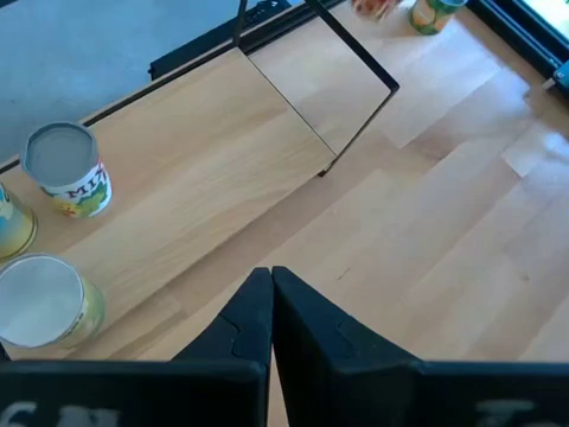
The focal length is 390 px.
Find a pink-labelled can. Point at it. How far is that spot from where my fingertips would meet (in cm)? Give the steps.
Where the fingertips would meet: pixel (266, 284), depth ~ 11.0 cm
Pink-labelled can: pixel (63, 165), depth ~ 32.9 cm
Ahead = object depth - fingertip depth = 32.9 - 11.0 = 21.9 cm
Right of the fingertips ~ -15.4 cm
Down from the fingertips ~ -6.3 cm
Straight-line distance = sqrt(ahead**2 + right**2 + down**2) = sqrt(21.9**2 + (-15.4)**2 + (-6.3)**2) = 27.5 cm
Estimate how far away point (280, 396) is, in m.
0.411
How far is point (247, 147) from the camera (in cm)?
45.4
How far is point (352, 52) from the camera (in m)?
0.584
